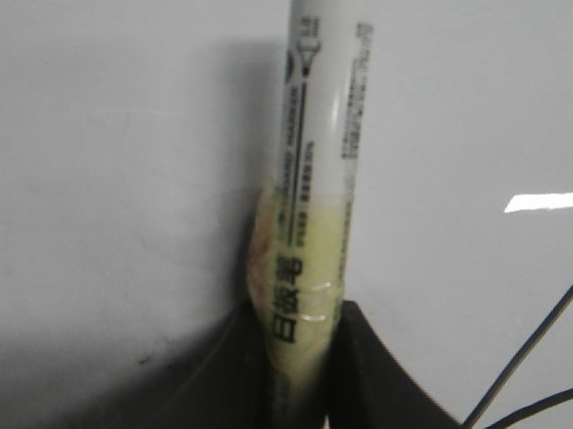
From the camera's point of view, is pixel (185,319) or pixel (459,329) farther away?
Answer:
My answer is pixel (459,329).
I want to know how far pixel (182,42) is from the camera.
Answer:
Somewhere near 11.1 cm.
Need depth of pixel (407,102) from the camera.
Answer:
Approximately 12.6 cm.
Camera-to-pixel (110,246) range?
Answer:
11.5 cm, roughly.
